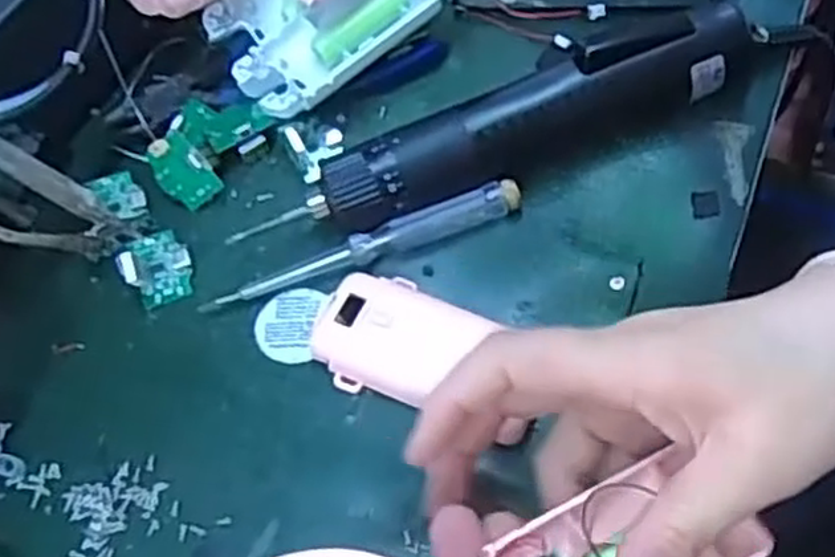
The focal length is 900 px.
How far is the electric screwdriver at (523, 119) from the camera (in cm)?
38.9
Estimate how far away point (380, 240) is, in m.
0.376
